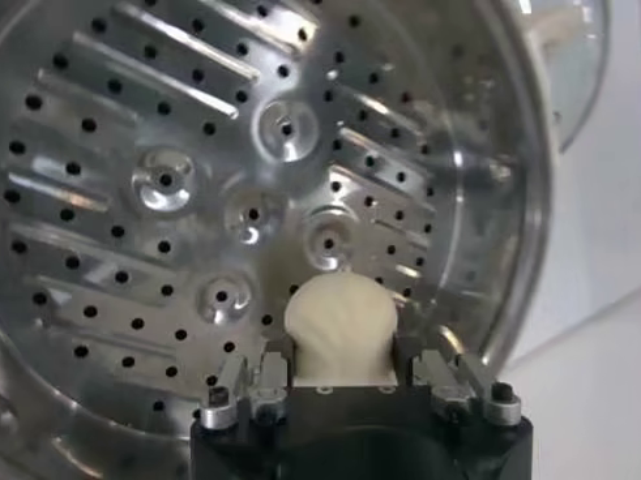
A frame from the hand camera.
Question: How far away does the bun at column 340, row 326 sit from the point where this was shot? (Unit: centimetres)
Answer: 22.8 centimetres

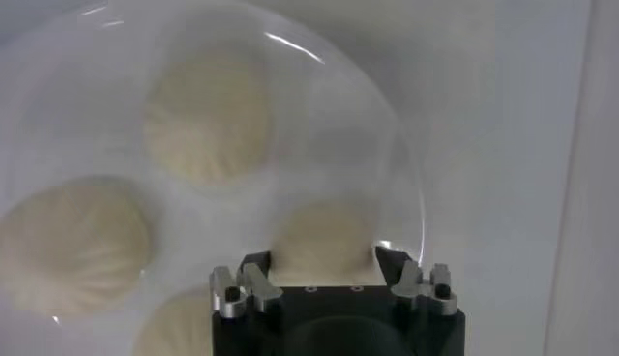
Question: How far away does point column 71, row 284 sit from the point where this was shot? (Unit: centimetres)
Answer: 19.6 centimetres

